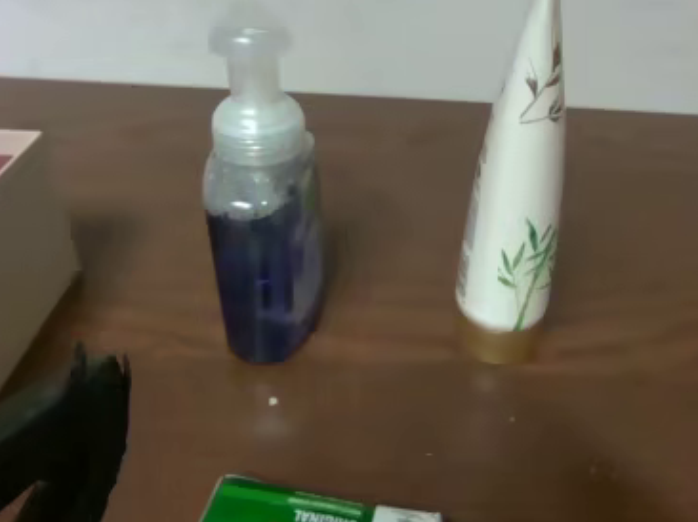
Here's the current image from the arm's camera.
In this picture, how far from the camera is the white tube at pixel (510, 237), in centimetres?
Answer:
27.7 cm
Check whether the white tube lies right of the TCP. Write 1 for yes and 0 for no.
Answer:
1
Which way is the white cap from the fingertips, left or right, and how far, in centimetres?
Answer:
7.8 cm to the left
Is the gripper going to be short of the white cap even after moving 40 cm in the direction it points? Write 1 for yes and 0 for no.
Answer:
0
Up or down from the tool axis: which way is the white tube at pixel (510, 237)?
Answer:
down
